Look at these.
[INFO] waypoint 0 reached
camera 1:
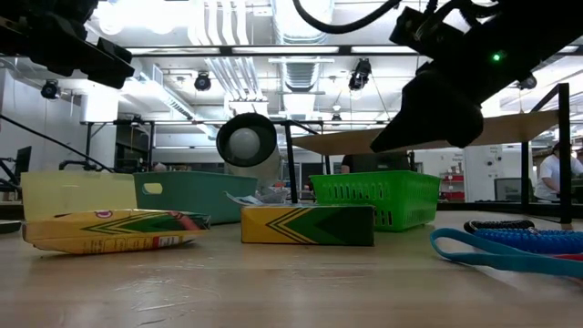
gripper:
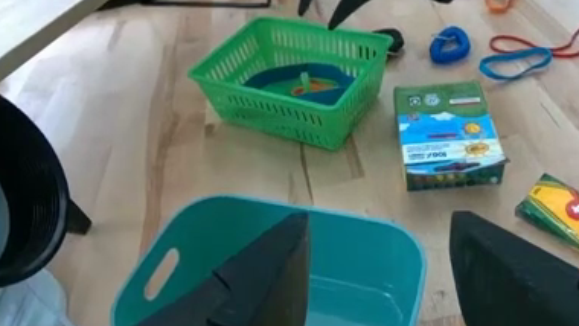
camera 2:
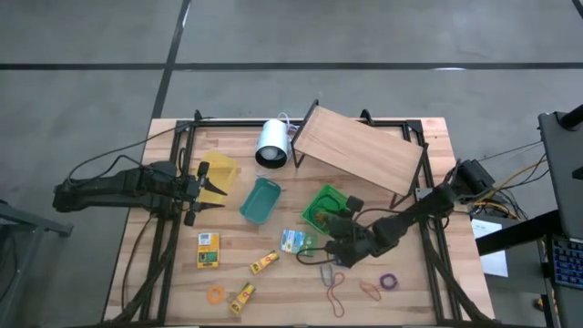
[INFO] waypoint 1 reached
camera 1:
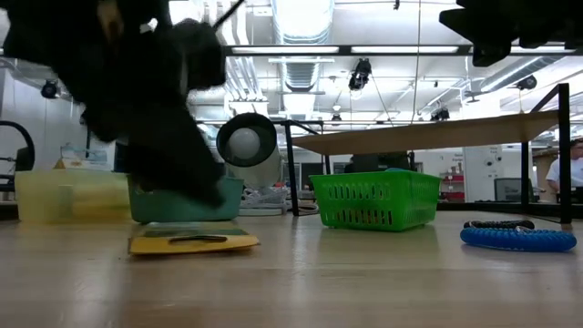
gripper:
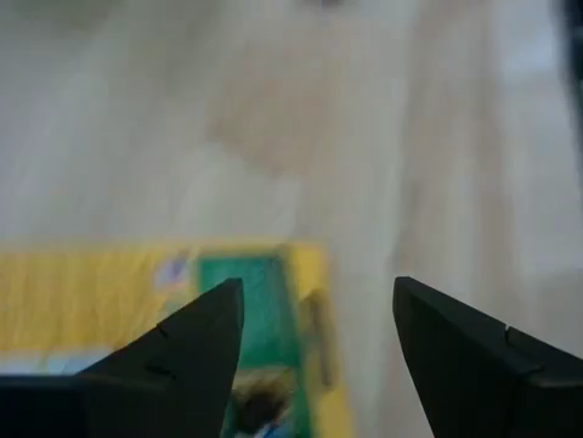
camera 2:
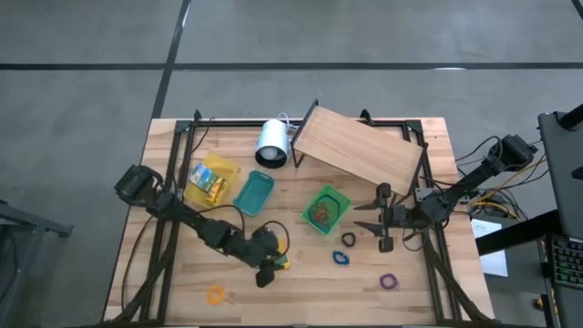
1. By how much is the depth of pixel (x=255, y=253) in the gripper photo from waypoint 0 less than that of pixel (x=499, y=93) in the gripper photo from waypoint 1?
16.8 centimeters.
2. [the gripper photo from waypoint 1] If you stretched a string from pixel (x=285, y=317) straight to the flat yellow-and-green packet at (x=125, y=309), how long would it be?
Approximately 4.8 centimeters.
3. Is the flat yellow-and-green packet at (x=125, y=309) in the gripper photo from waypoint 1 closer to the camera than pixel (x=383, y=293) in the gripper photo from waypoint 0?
Yes.
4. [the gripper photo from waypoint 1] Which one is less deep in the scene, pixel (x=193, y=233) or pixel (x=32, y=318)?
Pixel (x=32, y=318).
